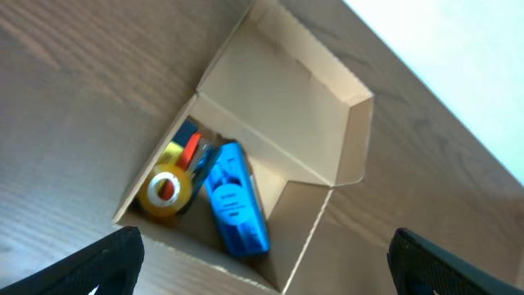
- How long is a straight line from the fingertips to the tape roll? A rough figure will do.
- 23 centimetres
